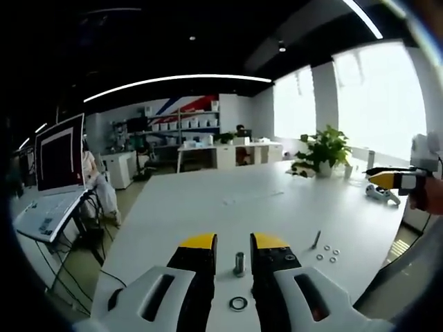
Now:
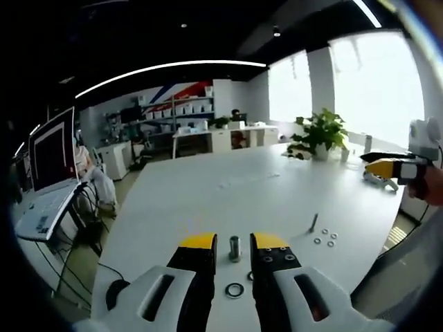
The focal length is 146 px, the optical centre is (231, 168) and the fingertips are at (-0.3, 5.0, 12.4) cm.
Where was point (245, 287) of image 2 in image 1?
[248, 301]
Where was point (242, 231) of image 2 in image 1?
[246, 247]
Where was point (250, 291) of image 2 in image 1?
[253, 304]
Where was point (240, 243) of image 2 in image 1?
[244, 258]
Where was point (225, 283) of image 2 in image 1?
[230, 296]
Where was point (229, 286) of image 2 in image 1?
[233, 299]
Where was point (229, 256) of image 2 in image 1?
[234, 271]
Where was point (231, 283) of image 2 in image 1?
[235, 296]
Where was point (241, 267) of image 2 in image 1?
[245, 281]
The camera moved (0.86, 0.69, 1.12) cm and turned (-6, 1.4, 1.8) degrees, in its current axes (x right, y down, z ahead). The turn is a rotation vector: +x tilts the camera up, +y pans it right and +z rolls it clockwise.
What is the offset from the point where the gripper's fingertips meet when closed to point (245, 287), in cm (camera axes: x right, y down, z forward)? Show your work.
In image 1: (248, 301)
Lens distortion: too large to triangulate
Estimated depth ≈ 20.6 cm
Right of the camera ≈ 2.6 cm
Down from the camera ≈ 22.3 cm
Offset = (right, down, depth) - fingertips = (2.6, 22.3, 20.6) - (-0.3, 5.0, 12.4) = (2.9, 17.3, 8.2) cm
Would closing now pinch that exact spot? no
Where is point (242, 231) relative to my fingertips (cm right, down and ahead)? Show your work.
In image 1: (246, 247)
Lens distortion: too large to triangulate
Estimated depth ≈ 36.0 cm
Right of the camera ≈ 3.0 cm
Down from the camera ≈ 16.5 cm
Offset = (right, down, depth) - fingertips = (3.0, 16.5, 36.0) - (-0.3, 5.0, 12.4) = (3.3, 11.5, 23.6) cm
Would closing now pinch that exact spot? no
